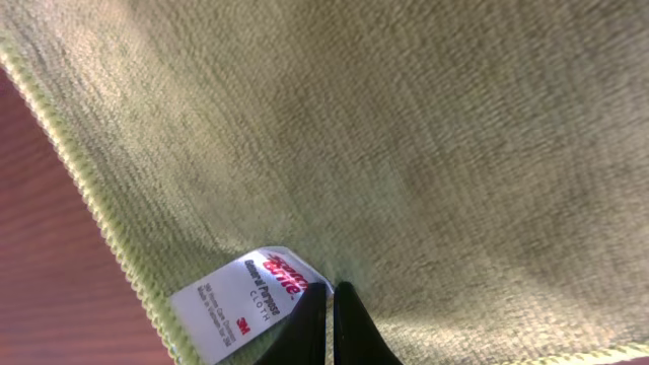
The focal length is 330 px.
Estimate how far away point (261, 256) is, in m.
0.094
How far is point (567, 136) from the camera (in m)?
0.063
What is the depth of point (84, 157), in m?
0.095
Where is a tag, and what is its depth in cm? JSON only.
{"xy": [230, 305], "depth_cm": 10.0}
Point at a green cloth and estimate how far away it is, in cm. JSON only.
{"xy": [402, 137], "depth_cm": 7.2}
